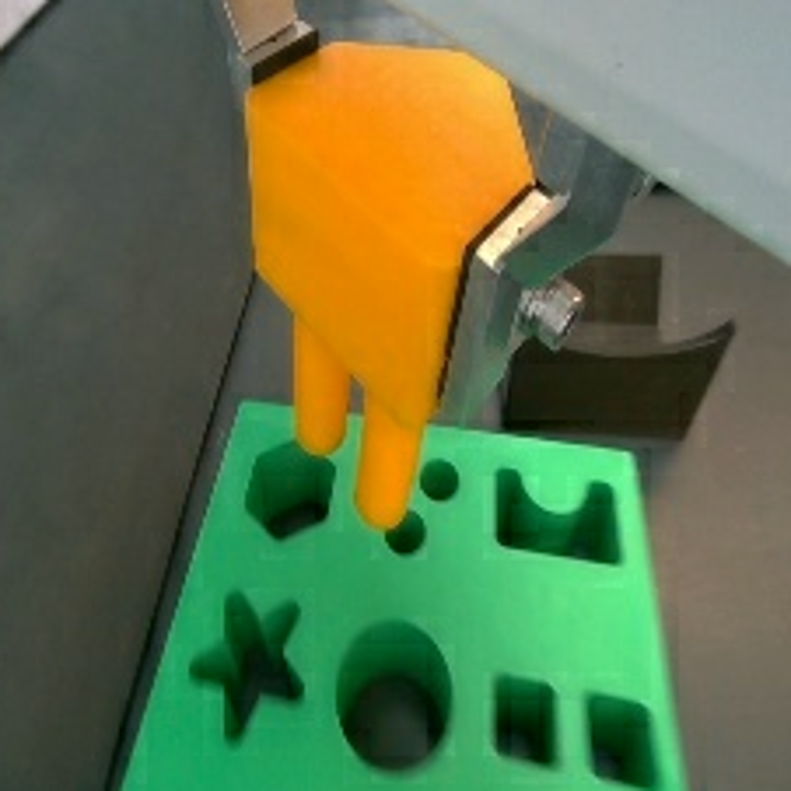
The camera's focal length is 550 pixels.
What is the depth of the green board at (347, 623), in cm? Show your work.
Actual span ≈ 23.1 cm
Opposite edges: (173, 623), (656, 623)
Span in the image = 656 − 173 = 483 px
Distance = focal length × actual span ÷ span in the image = 550 × 23.1 ÷ 483 = 26.3 cm
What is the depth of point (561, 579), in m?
0.267
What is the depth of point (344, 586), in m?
0.275
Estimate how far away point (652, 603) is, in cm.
25.7
